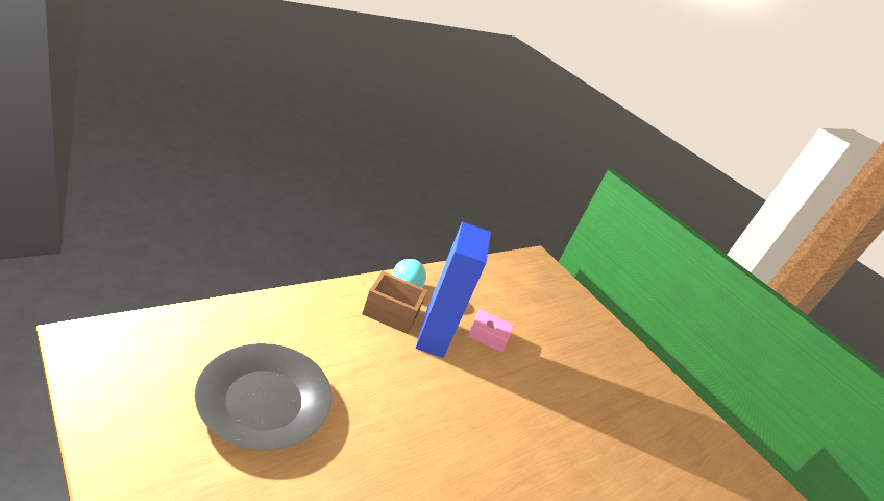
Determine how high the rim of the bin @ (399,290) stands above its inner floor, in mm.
43 mm

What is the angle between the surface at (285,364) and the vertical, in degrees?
66°

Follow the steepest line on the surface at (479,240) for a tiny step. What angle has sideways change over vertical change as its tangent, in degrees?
90°

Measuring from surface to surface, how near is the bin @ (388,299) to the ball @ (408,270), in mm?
16 mm

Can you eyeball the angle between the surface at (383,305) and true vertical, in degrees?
0°

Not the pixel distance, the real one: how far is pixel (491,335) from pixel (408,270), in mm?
168 mm

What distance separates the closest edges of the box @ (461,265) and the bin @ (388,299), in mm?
10 mm

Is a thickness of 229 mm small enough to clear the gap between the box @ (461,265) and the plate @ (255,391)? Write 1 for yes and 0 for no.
0

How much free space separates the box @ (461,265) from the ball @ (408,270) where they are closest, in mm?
37 mm

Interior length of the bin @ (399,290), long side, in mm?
65 mm

